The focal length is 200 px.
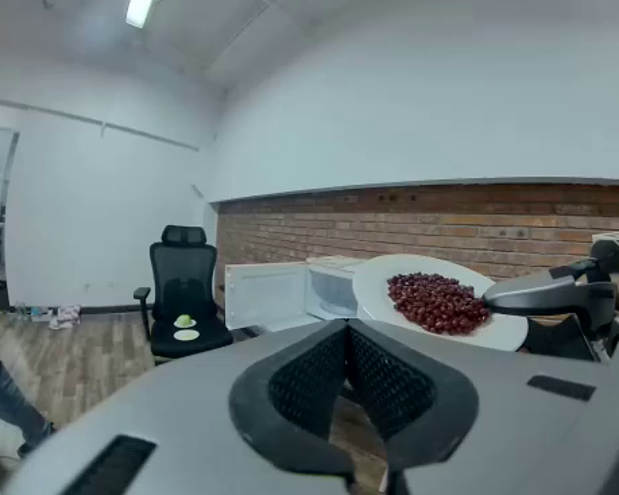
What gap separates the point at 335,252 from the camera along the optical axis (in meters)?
1.367

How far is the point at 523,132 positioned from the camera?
468 mm

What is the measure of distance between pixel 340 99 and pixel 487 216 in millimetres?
1155

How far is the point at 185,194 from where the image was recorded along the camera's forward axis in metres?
2.584

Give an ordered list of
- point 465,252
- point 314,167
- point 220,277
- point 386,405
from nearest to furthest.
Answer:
1. point 386,405
2. point 465,252
3. point 314,167
4. point 220,277

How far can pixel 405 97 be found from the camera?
82.7 centimetres

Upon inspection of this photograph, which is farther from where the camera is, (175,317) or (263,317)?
(175,317)

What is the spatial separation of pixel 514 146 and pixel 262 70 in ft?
8.653

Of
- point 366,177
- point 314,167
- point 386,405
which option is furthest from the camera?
point 314,167

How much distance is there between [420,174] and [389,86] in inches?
23.20

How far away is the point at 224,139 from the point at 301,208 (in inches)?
68.96

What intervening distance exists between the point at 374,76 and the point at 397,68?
157 millimetres

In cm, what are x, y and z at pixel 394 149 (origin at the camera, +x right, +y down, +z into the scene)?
(42.7, -50.3, 90.1)

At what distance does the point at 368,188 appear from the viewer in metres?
1.171

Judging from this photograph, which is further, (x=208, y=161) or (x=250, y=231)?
(x=208, y=161)

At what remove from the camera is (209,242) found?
2.785 meters

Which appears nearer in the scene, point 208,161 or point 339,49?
point 339,49

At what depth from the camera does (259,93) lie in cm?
189.2

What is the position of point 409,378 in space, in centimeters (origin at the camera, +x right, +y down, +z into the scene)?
(3.5, 5.0, 6.5)

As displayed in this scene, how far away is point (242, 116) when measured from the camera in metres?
2.134

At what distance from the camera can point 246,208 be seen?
220.3 centimetres

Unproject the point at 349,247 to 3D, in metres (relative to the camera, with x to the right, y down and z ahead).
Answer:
(0.256, 0.003, 1.280)

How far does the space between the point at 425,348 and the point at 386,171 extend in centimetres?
102.9
